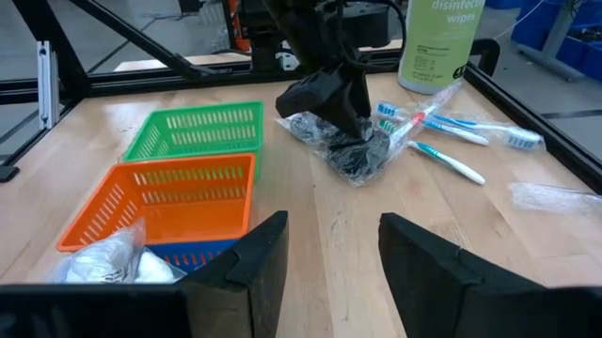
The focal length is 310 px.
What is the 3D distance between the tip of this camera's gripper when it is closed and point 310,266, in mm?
178

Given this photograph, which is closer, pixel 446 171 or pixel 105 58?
pixel 446 171

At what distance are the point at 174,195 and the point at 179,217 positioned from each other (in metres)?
0.025

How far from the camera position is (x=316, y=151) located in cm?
40.6

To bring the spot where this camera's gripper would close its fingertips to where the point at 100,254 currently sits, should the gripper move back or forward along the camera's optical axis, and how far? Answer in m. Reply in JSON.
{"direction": "forward", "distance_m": 0.063}

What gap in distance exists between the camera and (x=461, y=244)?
0.919 ft

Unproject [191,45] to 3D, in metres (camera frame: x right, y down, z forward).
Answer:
(-1.112, -1.271, 3.023)

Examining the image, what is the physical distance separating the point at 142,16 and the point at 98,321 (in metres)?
4.874

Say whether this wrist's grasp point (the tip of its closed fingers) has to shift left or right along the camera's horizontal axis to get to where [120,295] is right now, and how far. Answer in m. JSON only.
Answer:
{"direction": "left", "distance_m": 0.031}

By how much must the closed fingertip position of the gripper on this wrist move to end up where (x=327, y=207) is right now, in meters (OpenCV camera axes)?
(0.016, 0.020, 0.218)

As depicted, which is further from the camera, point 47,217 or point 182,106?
point 182,106

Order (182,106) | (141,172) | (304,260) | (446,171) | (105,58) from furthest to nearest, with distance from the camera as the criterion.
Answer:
(105,58), (182,106), (446,171), (141,172), (304,260)

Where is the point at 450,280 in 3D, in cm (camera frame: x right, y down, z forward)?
(3.1, 2.2, 6.3)

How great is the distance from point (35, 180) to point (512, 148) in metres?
0.618

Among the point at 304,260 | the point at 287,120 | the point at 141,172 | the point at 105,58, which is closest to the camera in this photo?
the point at 304,260

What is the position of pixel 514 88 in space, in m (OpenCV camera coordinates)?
(1.568, -0.622, 2.234)

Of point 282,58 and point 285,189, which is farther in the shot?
point 282,58

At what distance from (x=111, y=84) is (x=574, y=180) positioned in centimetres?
73.4

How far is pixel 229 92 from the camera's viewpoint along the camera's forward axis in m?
0.562

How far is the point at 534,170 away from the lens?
34.8 centimetres

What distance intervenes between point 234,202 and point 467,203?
0.250m

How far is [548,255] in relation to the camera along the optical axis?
0.265 meters

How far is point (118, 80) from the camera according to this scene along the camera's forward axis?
0.598 meters

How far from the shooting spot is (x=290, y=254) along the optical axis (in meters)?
0.284

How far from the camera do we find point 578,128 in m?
1.801

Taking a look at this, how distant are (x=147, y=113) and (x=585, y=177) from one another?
61.7 cm

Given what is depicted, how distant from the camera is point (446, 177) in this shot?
34.9cm
